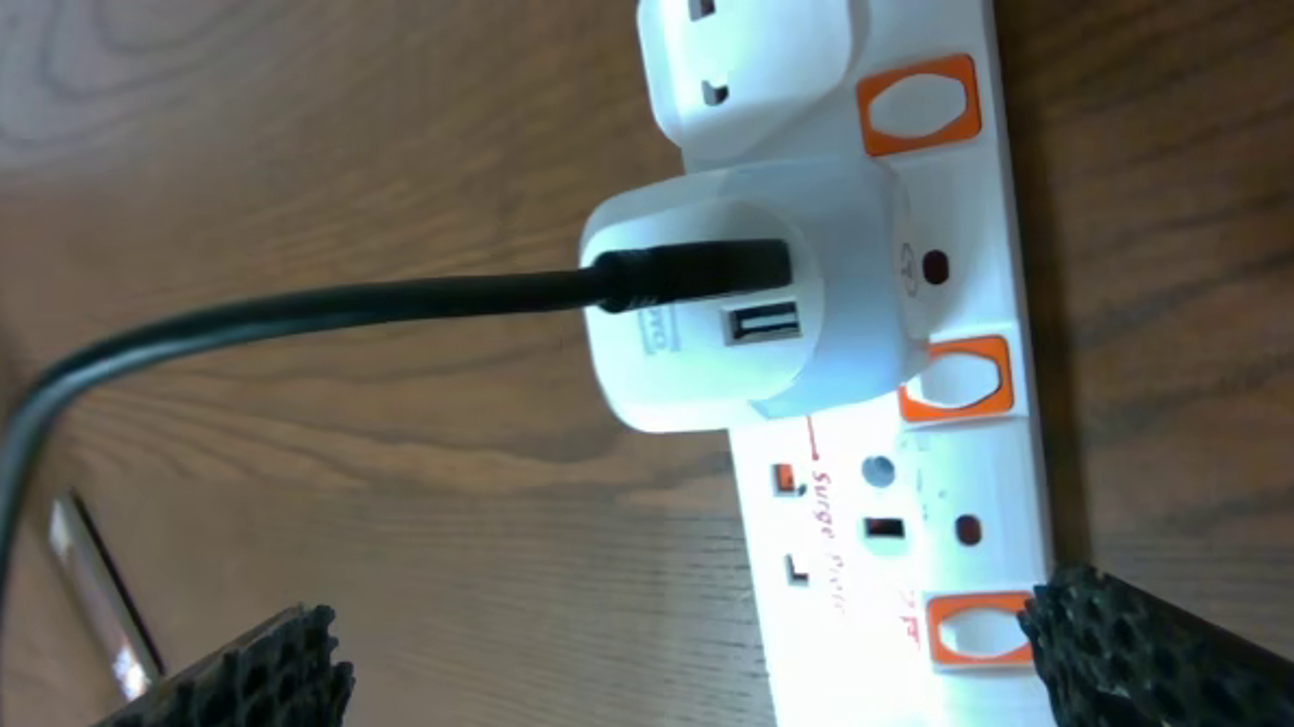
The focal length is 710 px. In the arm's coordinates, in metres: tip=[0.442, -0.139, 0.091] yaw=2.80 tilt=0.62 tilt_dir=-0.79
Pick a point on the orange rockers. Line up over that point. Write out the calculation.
Orange rockers: at (919, 109)
Where the gripper would land: (842, 494)
Gap right in the image ≈ 0.013 m
Gap up in the image ≈ 0.081 m
Image right, in the arm's axes = (cos(yaw), sin(yaw)) = (cos(2.80), sin(2.80)) = (-0.942, 0.335)
Image up, in the arm's axes = (-sin(yaw), cos(yaw)) = (-0.335, -0.942)
Move = gap right × image right + gap up × image up = 0.013 × (-0.942, 0.335) + 0.081 × (-0.335, -0.942) = (-0.039, -0.072) m
New position = tip + move = (0.442, -0.139) + (-0.039, -0.072) = (0.403, -0.211) m
Distance to move = √((-0.039)² + (-0.072)²) = 0.082 m
Lined up before the move (within 0.02 m)? 0.082 ≥ 0.02, so no
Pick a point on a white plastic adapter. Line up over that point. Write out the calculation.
White plastic adapter: at (730, 326)
Where the gripper would land: (842, 494)
Gap right in the image ≈ -0.011 m
Gap up in the image ≈ 0.040 m
Image right, in the arm's axes = (cos(yaw), sin(yaw)) = (cos(2.80), sin(2.80)) = (-0.942, 0.335)
Image up, in the arm's axes = (-sin(yaw), cos(yaw)) = (-0.335, -0.942)
Move = gap right × image right + gap up × image up = -0.011 × (-0.942, 0.335) + 0.040 × (-0.335, -0.942) = (-0.003, -0.041) m
New position = tip + move = (0.442, -0.139) + (-0.003, -0.041) = (0.439, -0.180) m
Distance to move = √((-0.003)² + (-0.041)²) = 0.041 m
Lined up before the move (within 0.02 m)? 0.041 ≥ 0.02, so no
